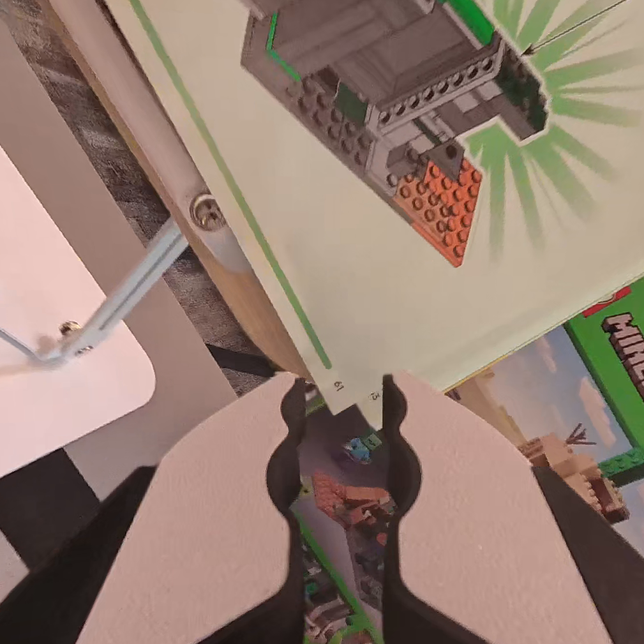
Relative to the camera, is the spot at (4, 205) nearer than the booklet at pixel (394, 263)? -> no
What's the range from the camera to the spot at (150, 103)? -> 6 inches
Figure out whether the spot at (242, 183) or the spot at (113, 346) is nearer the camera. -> the spot at (242, 183)
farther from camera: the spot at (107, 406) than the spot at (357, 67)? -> yes
